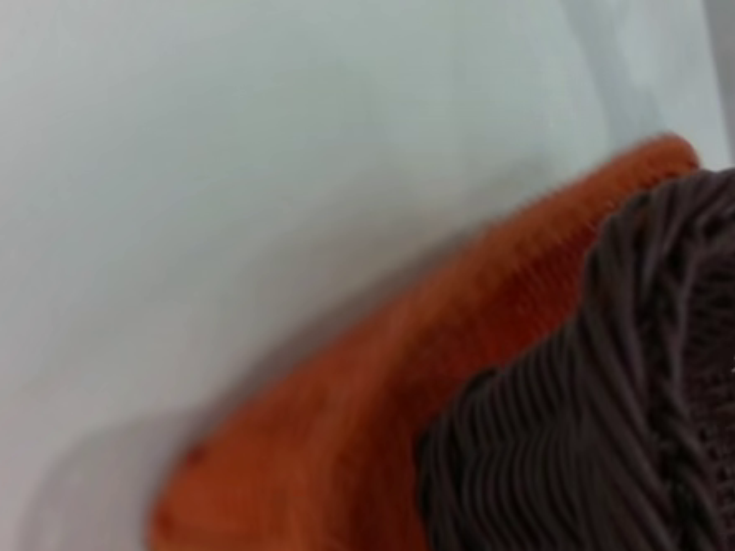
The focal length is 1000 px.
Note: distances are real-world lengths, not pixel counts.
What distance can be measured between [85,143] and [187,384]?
82 mm

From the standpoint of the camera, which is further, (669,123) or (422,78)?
(669,123)

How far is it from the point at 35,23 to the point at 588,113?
0.34 meters

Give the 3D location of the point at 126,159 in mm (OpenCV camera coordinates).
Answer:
(-71, -35, 301)

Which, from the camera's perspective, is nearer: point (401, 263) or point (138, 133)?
point (138, 133)

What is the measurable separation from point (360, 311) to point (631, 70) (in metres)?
0.29

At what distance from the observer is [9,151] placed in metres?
0.27

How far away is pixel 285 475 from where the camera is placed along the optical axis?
24.7 cm

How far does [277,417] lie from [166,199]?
0.08 m

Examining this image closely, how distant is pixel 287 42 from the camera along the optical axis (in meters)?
0.35

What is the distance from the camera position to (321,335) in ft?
1.21

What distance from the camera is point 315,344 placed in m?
0.37

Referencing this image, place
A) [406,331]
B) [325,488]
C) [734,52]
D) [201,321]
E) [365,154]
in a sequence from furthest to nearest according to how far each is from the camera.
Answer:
[734,52], [365,154], [201,321], [406,331], [325,488]

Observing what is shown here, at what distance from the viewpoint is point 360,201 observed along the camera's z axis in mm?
387

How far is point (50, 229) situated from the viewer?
28.1 cm

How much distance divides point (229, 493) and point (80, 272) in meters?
0.08

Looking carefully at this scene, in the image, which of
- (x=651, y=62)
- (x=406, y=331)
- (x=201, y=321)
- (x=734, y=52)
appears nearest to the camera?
(x=406, y=331)

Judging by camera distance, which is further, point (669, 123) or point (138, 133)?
point (669, 123)

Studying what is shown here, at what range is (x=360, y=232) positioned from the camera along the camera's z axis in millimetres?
387

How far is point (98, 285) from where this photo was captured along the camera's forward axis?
29.4cm

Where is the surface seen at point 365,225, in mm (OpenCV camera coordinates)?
(-1, -19, 389)

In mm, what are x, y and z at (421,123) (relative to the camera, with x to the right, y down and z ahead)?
(23, -64, 418)

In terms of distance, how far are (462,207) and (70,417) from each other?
212 mm
